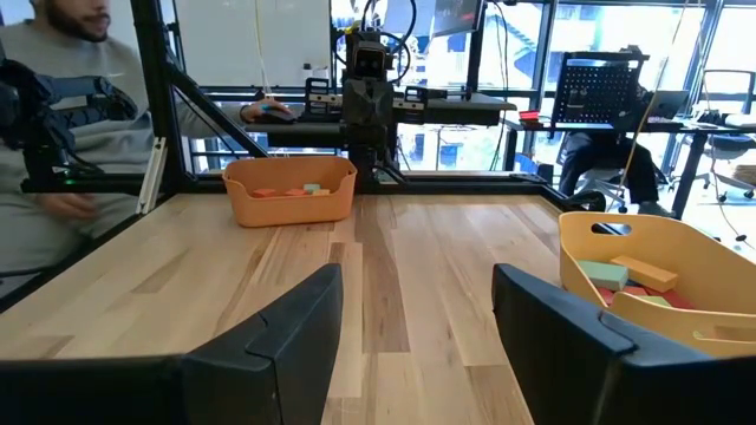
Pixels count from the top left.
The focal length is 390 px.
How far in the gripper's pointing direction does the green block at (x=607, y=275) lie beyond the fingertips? 27.3 cm
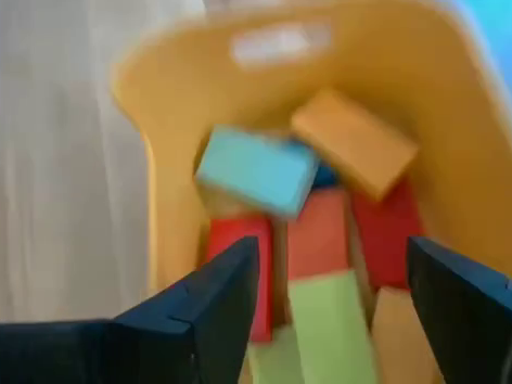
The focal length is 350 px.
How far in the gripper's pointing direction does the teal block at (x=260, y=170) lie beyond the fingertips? 6.4 cm
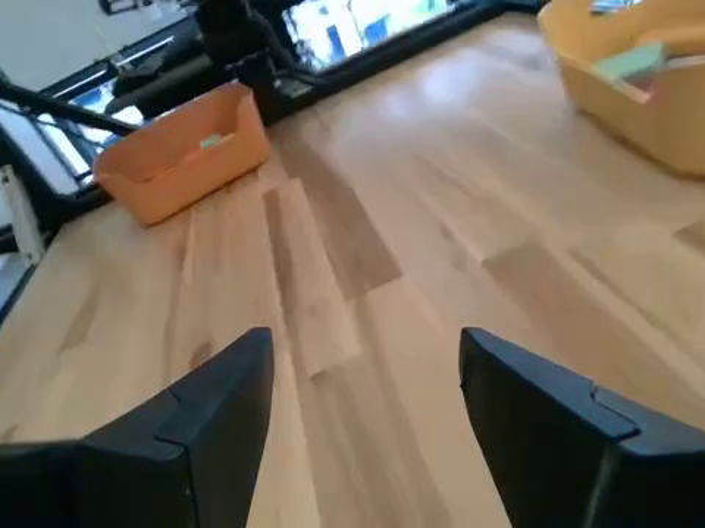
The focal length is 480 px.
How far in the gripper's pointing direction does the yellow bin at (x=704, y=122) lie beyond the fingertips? 17.0 cm
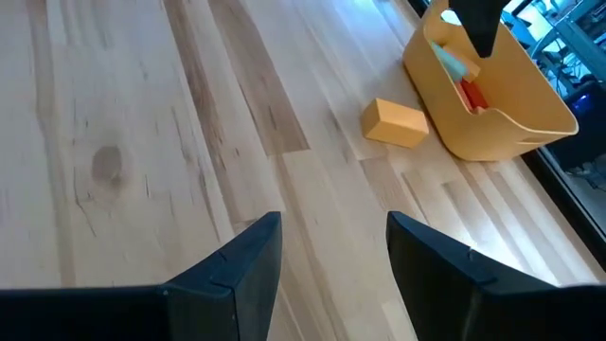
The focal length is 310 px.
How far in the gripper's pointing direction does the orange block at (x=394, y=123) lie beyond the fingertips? 19.6 cm
